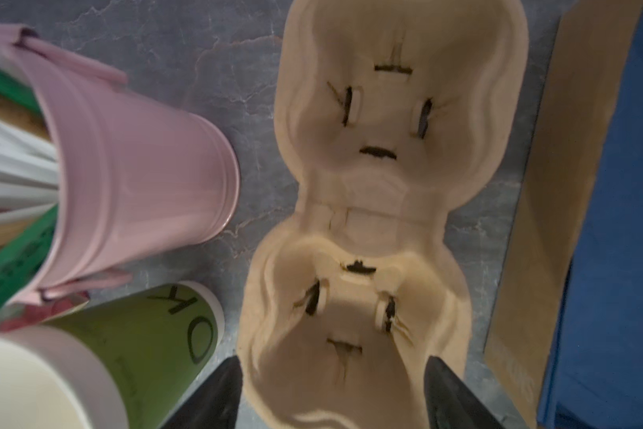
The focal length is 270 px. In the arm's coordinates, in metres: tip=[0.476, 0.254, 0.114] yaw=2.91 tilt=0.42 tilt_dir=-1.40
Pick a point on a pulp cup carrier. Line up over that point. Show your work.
Pulp cup carrier: pixel (383, 189)
Going straight down, the gripper lands at: (349, 296)
Error right in the image: about 0.019 m
Error up in the image: about 0.061 m
Image right, in the arm's axes = (cos(yaw), sin(yaw)) = (cos(2.91), sin(2.91)) = (-0.973, 0.230)
Image up, in the arm's axes = (-sin(yaw), cos(yaw)) = (-0.230, -0.973)
Move = error right * image right + error up * image up = 0.019 * (-0.973, 0.230) + 0.061 * (-0.230, -0.973) = (-0.033, -0.055) m
New position = tip + move = (0.476, 0.254) + (-0.033, -0.055) = (0.443, 0.199) m
Length of the move = sqrt((-0.033)^2 + (-0.055)^2) = 0.064 m
Already lined up (within 0.02 m)? 0.064 >= 0.02, so no
